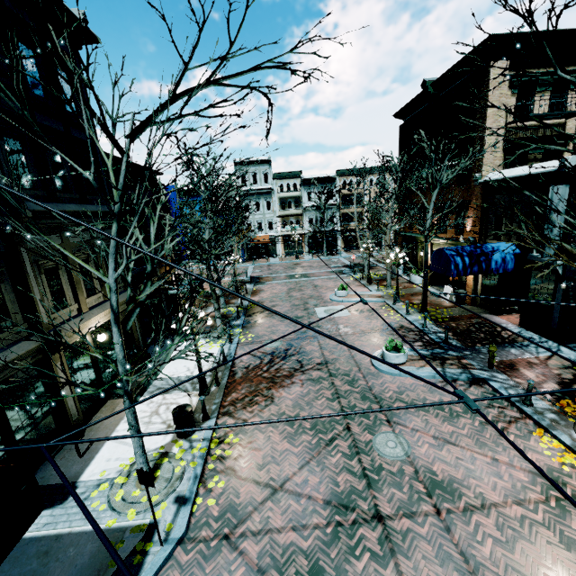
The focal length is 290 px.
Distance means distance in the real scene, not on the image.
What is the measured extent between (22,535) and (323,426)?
24.1 feet

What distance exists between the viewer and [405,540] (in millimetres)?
5945

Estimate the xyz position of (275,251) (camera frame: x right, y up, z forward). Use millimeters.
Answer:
(-1869, 5608, 44312)

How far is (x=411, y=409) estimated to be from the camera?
9.65 m

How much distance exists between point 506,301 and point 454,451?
11727 millimetres

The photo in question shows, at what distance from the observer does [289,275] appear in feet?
103

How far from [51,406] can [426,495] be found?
36.0ft

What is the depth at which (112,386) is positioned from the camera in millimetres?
11836

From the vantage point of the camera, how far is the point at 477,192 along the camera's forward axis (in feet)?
54.1

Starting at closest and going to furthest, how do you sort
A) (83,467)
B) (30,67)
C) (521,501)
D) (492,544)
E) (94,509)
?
(492,544) < (521,501) < (94,509) < (83,467) < (30,67)

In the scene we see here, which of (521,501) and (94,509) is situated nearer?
(521,501)

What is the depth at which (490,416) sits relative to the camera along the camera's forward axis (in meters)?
9.08

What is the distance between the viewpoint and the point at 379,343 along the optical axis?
14477 mm

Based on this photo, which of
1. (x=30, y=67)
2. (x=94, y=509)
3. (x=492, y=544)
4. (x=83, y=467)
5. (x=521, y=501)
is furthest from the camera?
(x=30, y=67)

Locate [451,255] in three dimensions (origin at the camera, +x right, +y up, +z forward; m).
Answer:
(7.78, 1.56, 13.71)

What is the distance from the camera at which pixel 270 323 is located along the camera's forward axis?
722 inches

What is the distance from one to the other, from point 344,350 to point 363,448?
19.7 feet

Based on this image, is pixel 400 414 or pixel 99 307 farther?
pixel 99 307

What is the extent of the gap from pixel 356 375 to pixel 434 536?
6.11 m

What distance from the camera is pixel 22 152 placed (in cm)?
854

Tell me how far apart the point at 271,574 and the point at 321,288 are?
20861 mm

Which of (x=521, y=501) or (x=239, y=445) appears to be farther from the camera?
(x=239, y=445)

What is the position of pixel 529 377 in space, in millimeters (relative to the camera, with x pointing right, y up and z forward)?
(8915, -3304, 10625)
